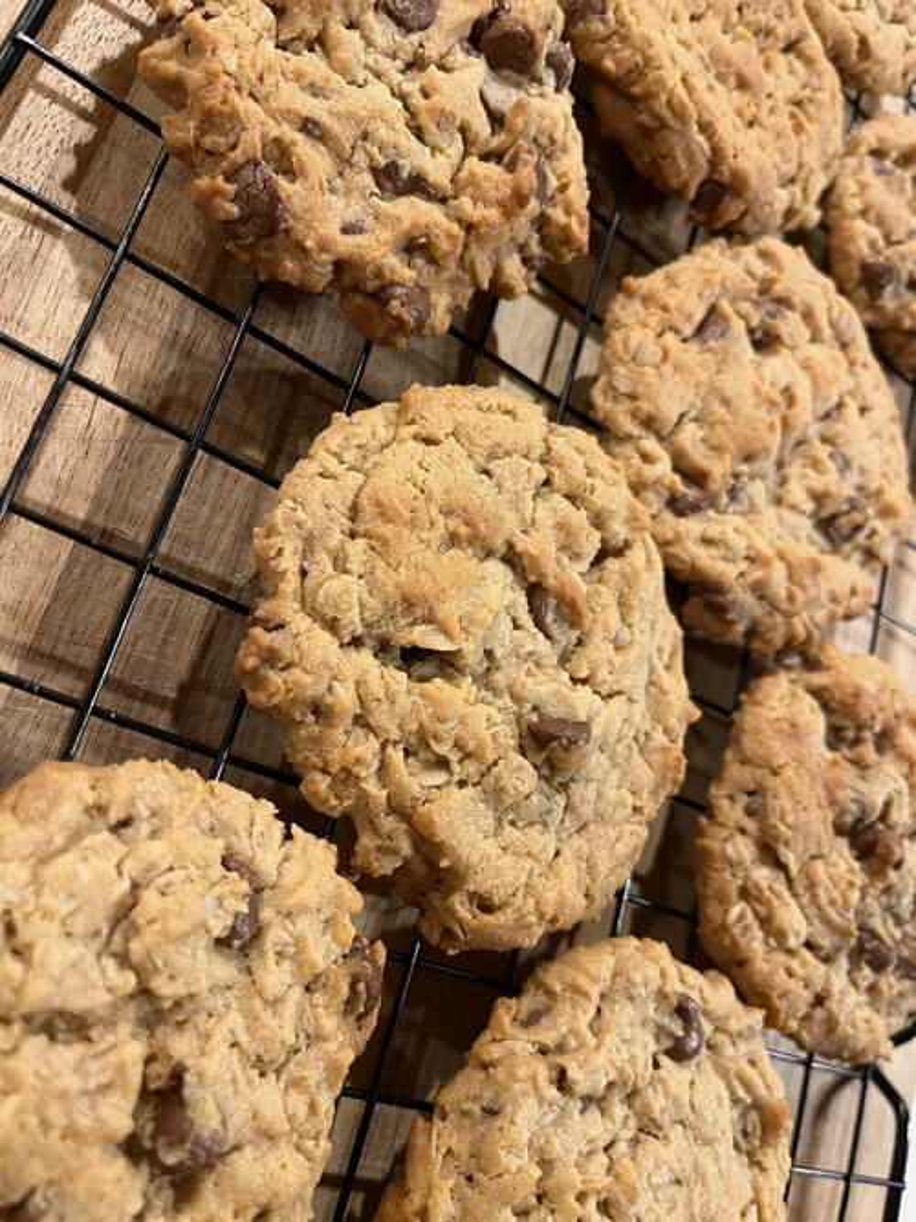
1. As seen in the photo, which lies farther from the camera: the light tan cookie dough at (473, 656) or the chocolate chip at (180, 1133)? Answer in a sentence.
Of the light tan cookie dough at (473, 656) and the chocolate chip at (180, 1133), the one with the larger depth is the light tan cookie dough.
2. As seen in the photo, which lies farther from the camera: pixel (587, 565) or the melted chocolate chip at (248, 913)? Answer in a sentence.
Of pixel (587, 565) and the melted chocolate chip at (248, 913), the one with the larger depth is pixel (587, 565).
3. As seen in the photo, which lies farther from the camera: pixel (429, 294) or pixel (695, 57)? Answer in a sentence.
Of pixel (429, 294) and pixel (695, 57), the one with the larger depth is pixel (695, 57).
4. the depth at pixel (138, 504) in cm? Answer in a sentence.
In this image, the depth of pixel (138, 504) is roughly 27.5 centimeters.
